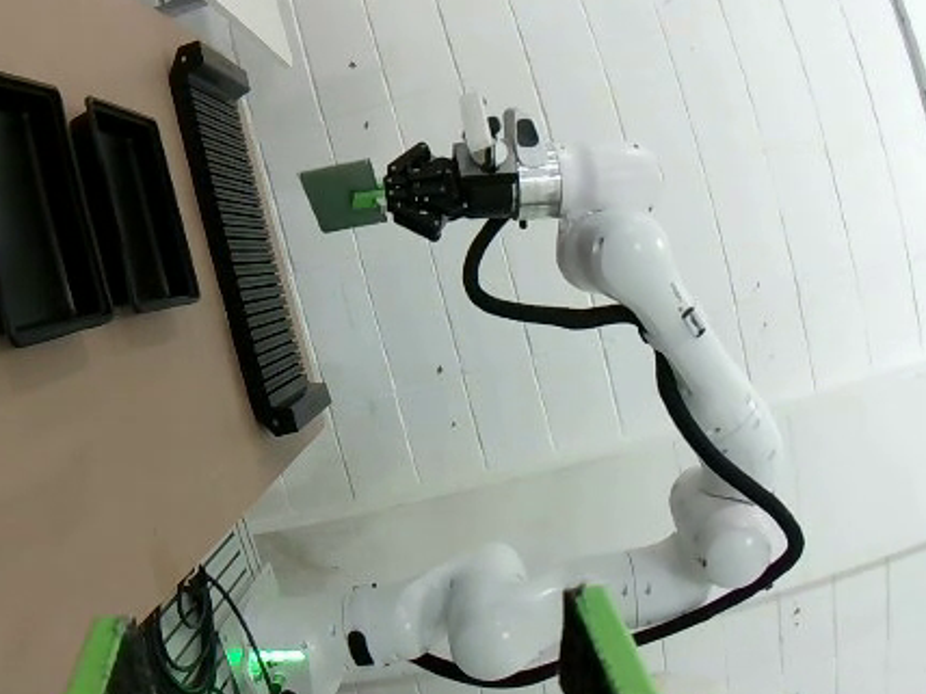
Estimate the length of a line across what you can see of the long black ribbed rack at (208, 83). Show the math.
Real span ≈ 47.7 cm
Opposite edges: (197, 44), (297, 431)
Span in the image = sqrt((297 - 197)^2 + (431 - 44)^2) = 400 px
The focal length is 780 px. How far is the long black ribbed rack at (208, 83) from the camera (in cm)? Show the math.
Depth = focal length * real span / span in the image = 780 * 47.7 / 400 = 93.0 cm
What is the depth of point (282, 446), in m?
0.962
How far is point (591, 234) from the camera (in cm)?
84.7
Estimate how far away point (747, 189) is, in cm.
189.0
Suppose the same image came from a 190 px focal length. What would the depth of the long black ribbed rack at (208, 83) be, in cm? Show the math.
Depth = focal length * real span / span in the image = 190 * 47.7 / 400 = 22.7 cm
